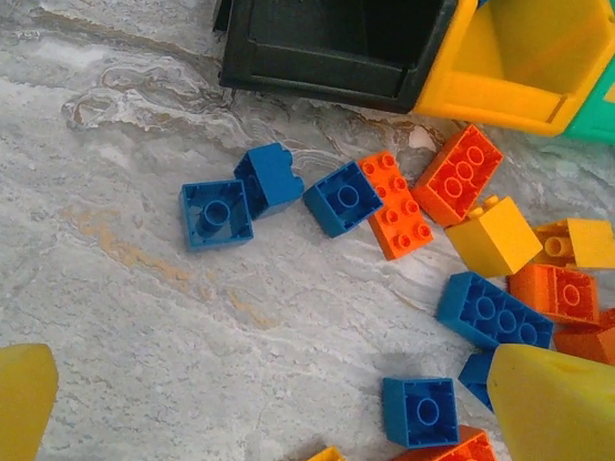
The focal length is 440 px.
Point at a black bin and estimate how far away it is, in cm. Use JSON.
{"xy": [332, 17], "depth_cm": 30.3}
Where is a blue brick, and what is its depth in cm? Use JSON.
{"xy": [421, 412], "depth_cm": 22.9}
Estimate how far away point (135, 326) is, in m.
0.21
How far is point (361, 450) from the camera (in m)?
0.23
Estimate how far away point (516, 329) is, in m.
0.25
